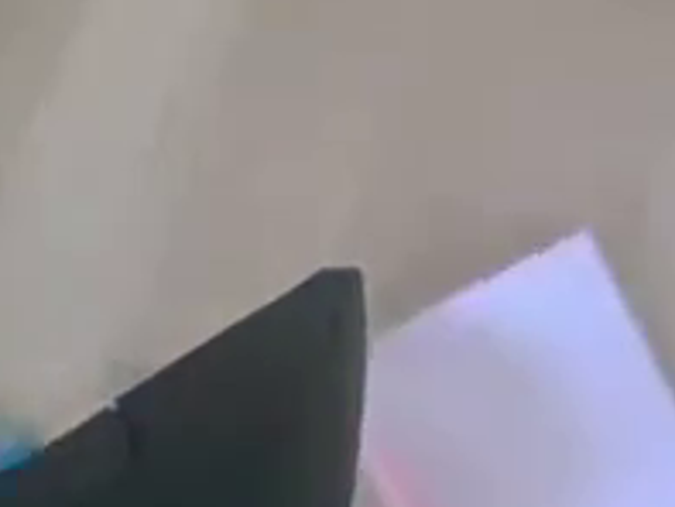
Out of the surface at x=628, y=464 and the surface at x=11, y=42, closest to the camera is the surface at x=628, y=464.
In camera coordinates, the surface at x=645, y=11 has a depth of 299 millimetres.
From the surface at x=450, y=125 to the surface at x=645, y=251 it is 63 millimetres.
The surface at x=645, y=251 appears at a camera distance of 290 millimetres.
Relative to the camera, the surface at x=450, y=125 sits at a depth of 303 millimetres.
